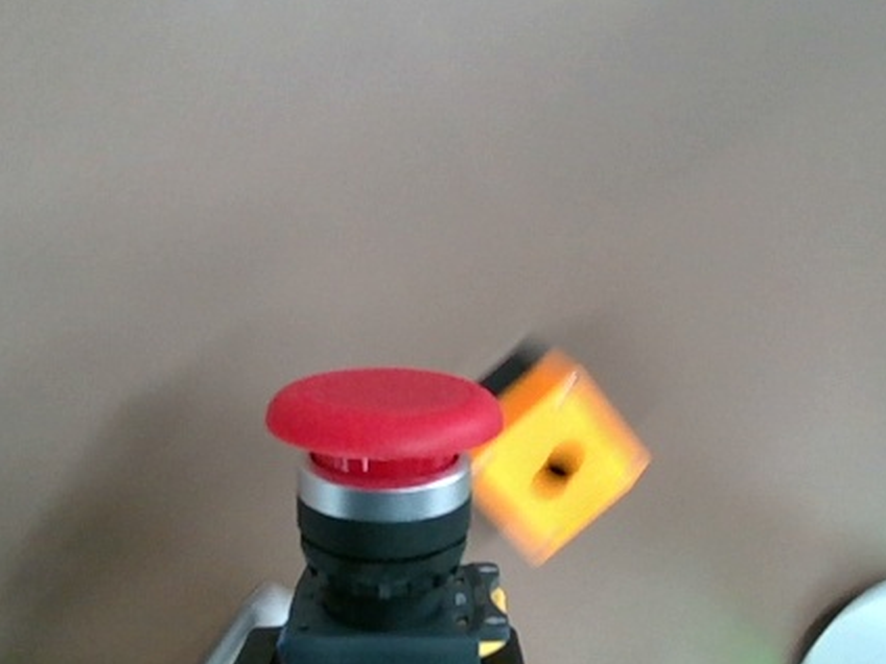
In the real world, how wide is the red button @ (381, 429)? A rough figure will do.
4 cm.
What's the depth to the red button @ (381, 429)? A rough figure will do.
13 cm.
